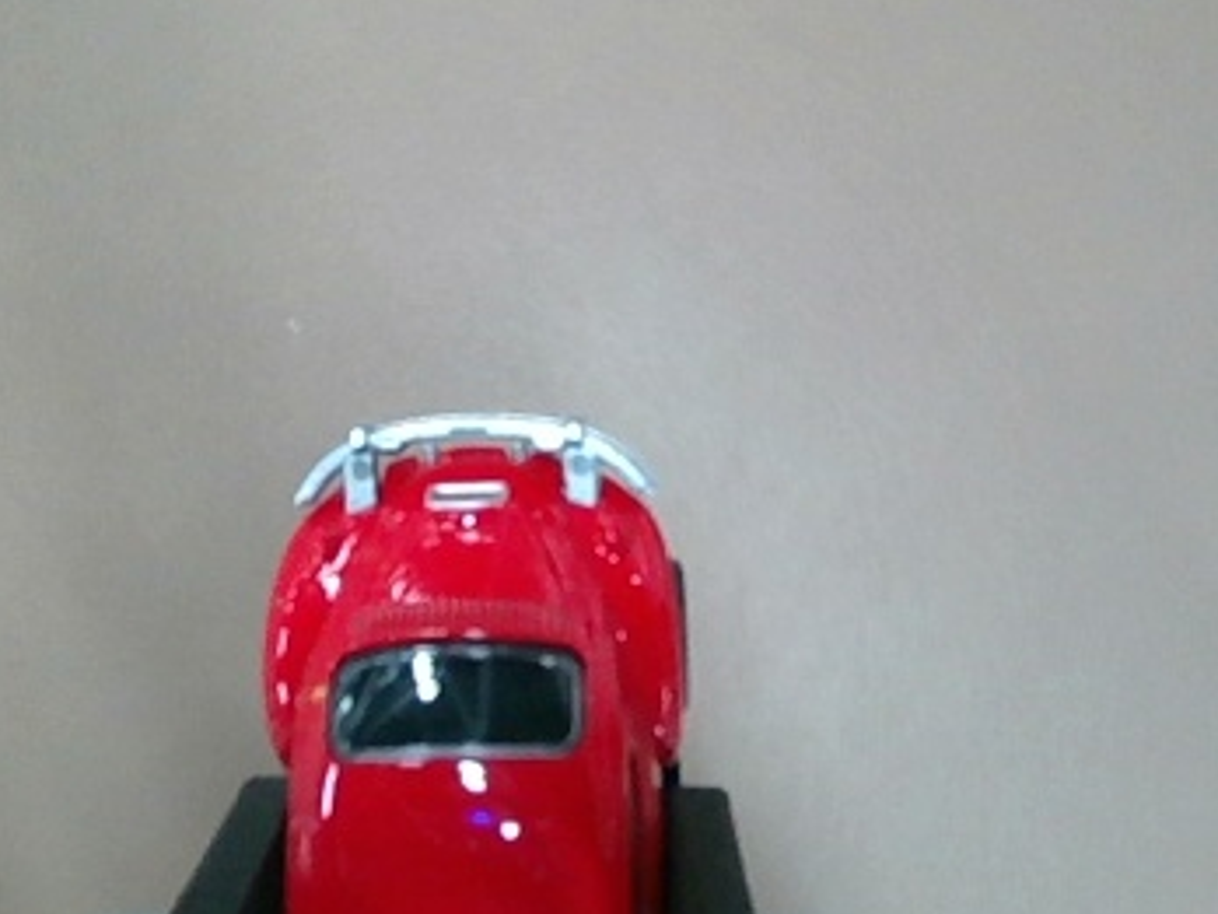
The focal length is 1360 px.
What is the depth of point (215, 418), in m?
0.32
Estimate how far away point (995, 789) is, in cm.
30.2
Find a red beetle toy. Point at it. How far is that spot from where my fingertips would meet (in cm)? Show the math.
Where the fingertips would meet: pixel (493, 866), depth ≈ 16.4 cm
Red beetle toy: pixel (477, 604), depth ≈ 13.3 cm
Forward = object depth - fingertip depth = 13.3 - 16.4 = -3.1 cm
Right of the fingertips ≈ 0.0 cm
Down from the fingertips ≈ -3.7 cm
Distance = √(forward² + right² + down²) = √((-3.1)² + 0.0² + (-3.7)²) = 4.8 cm
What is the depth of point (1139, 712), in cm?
30.3
